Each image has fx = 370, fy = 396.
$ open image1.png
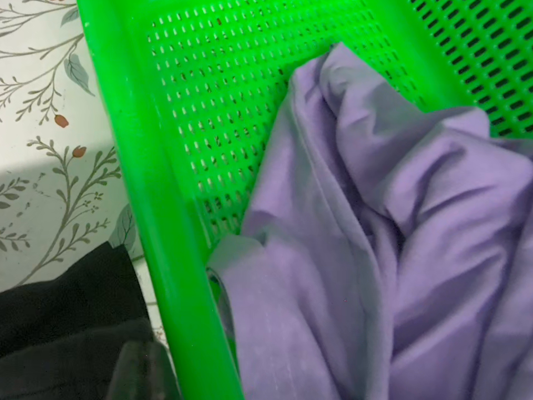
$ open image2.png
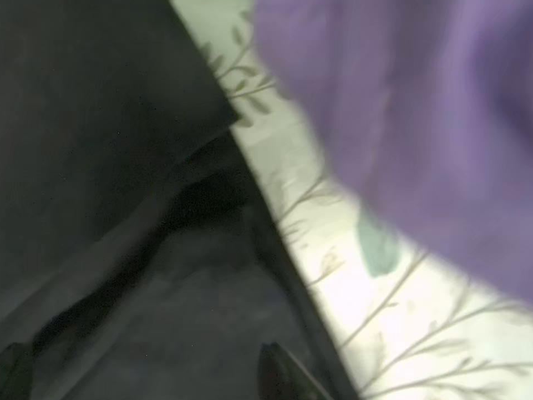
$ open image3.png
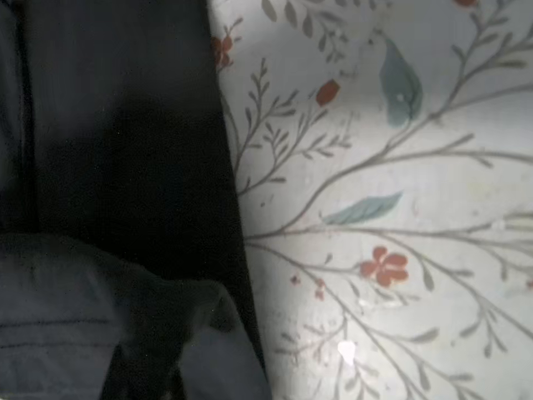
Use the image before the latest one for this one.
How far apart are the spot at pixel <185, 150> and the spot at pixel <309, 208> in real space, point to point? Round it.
5 cm

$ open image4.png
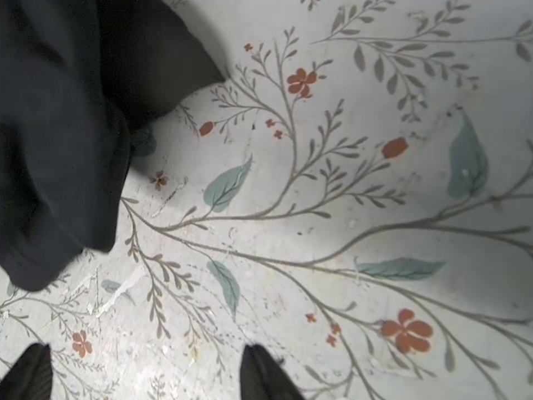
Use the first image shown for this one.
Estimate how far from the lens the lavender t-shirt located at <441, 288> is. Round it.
20 cm

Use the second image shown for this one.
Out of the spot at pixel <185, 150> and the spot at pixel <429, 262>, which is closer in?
The spot at pixel <185, 150>

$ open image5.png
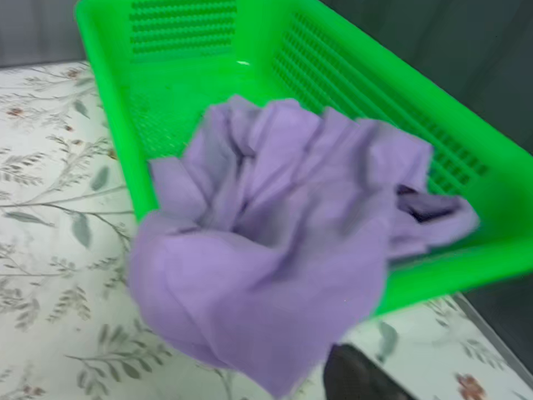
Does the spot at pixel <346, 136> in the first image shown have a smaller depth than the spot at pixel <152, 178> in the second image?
No

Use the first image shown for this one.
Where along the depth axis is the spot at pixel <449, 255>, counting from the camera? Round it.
20 cm

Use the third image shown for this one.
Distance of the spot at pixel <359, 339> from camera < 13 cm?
No

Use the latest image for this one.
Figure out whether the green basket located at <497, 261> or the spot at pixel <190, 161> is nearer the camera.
The green basket located at <497, 261>

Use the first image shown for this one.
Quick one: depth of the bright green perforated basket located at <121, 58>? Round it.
13 cm

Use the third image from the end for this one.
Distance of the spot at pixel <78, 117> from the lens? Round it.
16 cm

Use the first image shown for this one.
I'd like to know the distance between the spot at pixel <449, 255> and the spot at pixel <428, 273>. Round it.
1 cm

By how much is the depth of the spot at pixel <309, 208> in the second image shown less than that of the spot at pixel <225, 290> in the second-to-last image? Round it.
4 cm

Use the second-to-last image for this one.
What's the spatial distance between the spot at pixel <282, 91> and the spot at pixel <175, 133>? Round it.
6 cm

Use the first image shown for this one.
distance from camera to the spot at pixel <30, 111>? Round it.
20 cm

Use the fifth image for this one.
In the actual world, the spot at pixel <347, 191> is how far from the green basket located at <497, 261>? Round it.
8 cm

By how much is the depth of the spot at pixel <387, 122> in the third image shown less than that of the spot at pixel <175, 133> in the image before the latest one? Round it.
4 cm

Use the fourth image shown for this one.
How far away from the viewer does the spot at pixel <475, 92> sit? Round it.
18 cm

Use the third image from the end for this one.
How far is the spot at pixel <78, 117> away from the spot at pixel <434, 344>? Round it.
17 cm

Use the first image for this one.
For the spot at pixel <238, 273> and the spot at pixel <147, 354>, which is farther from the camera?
The spot at pixel <238, 273>

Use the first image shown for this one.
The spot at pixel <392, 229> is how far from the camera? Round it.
22 cm

